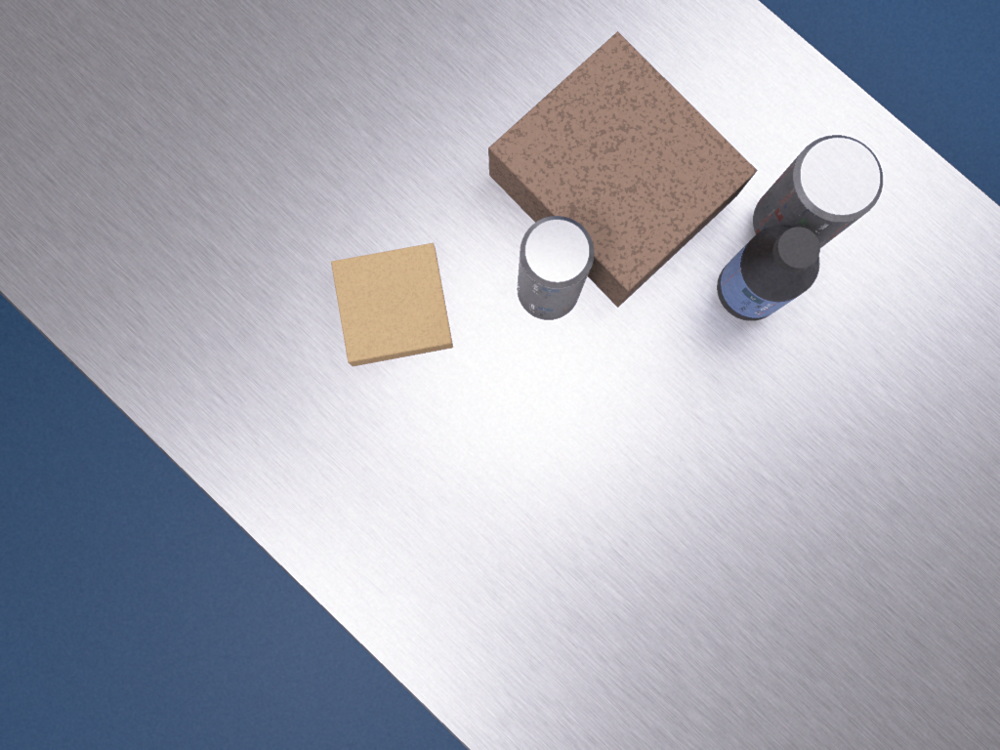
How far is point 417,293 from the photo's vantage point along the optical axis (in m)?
0.784

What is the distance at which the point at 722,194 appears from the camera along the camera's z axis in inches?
29.63

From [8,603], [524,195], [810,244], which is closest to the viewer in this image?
[810,244]

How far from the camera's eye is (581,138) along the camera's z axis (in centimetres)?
75.8

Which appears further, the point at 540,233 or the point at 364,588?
the point at 364,588

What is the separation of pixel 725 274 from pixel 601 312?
0.106 metres

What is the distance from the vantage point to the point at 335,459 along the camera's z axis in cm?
79.4

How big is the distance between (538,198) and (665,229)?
0.335ft

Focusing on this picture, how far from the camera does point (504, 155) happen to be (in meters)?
0.757

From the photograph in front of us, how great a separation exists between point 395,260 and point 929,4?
1.414 m

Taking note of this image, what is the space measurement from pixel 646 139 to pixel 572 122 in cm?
6.0

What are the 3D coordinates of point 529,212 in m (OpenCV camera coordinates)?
(0.025, -0.137, 0.806)

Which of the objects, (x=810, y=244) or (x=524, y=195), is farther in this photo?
(x=524, y=195)

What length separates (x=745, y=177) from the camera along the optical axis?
0.754 m

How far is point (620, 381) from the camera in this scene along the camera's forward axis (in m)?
0.802

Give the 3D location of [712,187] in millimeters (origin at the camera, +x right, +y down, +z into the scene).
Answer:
(167, -147, 753)

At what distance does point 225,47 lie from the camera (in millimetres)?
839

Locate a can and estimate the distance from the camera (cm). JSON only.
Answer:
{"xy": [553, 267], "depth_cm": 67.7}
